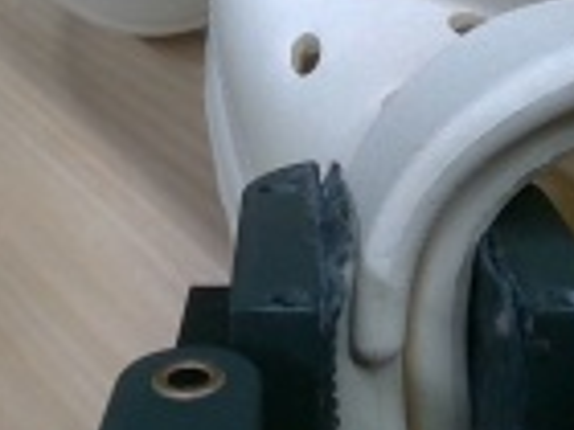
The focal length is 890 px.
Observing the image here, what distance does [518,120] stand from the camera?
0.08m

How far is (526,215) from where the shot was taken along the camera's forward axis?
0.09m

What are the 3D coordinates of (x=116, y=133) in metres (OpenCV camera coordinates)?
(-0.052, -0.025, 0.274)

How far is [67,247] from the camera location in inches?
10.00

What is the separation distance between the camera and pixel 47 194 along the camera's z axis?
0.877 feet

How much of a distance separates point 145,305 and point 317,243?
0.526 ft

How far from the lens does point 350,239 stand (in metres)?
0.09

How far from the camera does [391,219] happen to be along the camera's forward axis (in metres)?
0.08

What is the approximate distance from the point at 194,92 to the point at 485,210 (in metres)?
0.20

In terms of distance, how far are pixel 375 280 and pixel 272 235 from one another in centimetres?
1.1

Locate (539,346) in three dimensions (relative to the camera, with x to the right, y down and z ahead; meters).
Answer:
(0.021, 0.011, 0.073)

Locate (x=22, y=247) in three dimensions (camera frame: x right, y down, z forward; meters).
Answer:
(-0.075, 0.009, 0.258)

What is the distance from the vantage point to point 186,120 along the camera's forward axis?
0.889ft

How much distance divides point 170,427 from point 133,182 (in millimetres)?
201

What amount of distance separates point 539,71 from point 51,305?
19.2 cm

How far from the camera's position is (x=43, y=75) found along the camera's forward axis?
0.29 meters

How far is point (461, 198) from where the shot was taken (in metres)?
0.08
